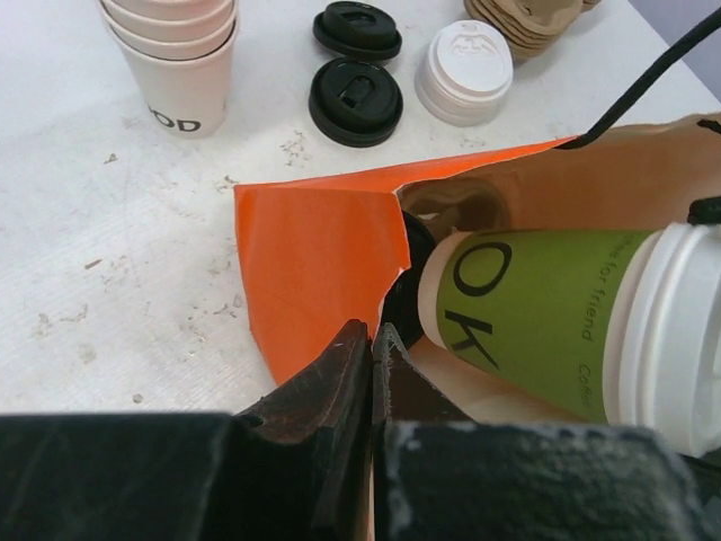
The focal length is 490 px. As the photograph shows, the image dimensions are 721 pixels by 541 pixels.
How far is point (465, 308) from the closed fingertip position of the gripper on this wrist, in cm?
7.4

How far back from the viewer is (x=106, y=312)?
0.376 metres

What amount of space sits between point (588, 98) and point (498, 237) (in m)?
0.436

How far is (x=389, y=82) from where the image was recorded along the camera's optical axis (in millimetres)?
461

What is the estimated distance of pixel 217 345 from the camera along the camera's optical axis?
1.264 ft

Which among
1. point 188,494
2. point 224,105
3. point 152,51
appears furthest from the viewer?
point 224,105

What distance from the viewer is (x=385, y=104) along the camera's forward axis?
453 mm

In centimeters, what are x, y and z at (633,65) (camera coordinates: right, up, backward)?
(34.2, 25.6, -58.9)

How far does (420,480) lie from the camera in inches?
1.20

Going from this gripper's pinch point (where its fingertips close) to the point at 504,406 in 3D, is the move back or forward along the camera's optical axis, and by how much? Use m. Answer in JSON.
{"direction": "forward", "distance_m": 0.090}

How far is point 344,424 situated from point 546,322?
0.115 m

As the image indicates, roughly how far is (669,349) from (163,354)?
34.0 cm

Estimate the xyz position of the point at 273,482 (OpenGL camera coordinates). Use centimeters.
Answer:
(-0.8, -2.1, -4.7)

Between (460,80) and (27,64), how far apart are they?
376 millimetres

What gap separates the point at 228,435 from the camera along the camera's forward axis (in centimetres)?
3.8

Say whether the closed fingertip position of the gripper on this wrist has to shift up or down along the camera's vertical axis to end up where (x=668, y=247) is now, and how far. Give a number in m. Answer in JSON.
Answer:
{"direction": "up", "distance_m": 0.026}

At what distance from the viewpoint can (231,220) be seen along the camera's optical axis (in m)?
0.420

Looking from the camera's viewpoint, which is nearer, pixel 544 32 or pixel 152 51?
pixel 152 51

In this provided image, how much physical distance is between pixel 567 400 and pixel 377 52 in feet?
1.287

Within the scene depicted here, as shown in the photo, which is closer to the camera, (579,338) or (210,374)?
(579,338)

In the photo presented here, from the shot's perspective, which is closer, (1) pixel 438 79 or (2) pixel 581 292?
(2) pixel 581 292

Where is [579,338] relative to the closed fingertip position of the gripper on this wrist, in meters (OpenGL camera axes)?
(0.069, -0.004, -0.008)

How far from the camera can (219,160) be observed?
0.435m

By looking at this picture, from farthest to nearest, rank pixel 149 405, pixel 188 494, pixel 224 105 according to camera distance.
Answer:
pixel 224 105
pixel 149 405
pixel 188 494

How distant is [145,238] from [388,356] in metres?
0.344

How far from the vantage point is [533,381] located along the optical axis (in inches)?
7.17

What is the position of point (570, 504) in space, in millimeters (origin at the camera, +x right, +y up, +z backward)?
(13, -14, -29)
